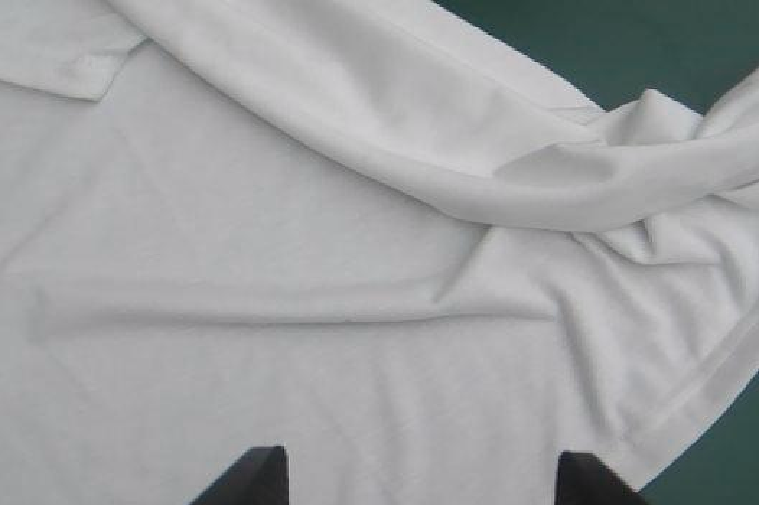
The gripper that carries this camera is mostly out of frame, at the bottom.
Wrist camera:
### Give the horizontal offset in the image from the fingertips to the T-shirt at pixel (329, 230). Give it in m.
left by 0.041m

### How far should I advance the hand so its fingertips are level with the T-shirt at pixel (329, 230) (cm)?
approx. 22.5cm

